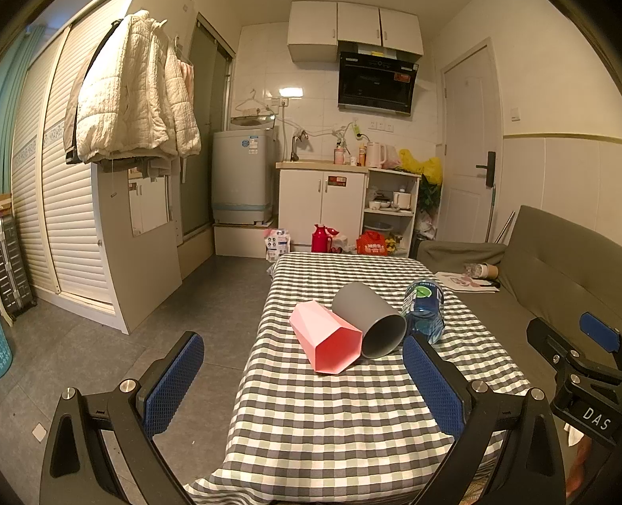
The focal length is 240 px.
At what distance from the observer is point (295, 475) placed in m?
0.140

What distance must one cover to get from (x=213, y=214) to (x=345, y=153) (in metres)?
1.243

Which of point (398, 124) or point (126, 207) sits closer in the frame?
point (126, 207)

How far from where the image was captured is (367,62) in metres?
1.654

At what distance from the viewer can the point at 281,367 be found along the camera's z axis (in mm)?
272

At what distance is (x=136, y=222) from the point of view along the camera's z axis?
3.242ft

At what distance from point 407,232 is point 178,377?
231.1 centimetres

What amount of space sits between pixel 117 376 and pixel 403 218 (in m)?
2.355

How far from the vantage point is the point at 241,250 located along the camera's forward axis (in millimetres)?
2022

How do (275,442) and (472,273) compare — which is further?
(472,273)

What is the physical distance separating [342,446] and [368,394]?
0.076 meters

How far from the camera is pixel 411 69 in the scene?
1.628 metres

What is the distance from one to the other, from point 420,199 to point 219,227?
180.2cm

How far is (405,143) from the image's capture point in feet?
6.942

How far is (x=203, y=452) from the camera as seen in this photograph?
1.582 ft

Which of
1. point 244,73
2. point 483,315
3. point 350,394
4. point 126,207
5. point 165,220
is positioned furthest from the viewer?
point 244,73

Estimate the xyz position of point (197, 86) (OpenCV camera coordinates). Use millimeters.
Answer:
(-844, -1287, 1403)

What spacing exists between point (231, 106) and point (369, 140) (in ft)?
4.658

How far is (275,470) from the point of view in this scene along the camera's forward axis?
0.469 ft

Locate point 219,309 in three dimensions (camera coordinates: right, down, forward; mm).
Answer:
(-503, 312, 1253)

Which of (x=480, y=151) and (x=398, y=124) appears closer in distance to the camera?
(x=480, y=151)

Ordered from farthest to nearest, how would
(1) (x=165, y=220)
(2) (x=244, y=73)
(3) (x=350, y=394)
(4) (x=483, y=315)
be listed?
(2) (x=244, y=73), (1) (x=165, y=220), (4) (x=483, y=315), (3) (x=350, y=394)

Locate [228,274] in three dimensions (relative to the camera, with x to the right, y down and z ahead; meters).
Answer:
(-0.595, 0.157, 1.684)
